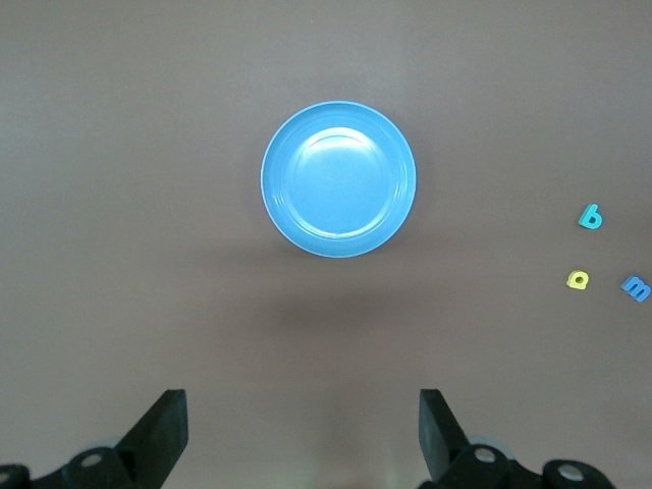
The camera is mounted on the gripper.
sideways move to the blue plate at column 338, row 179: right 0.022 metres
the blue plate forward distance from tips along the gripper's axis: 0.368 metres
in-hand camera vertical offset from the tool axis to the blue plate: up 0.121 metres
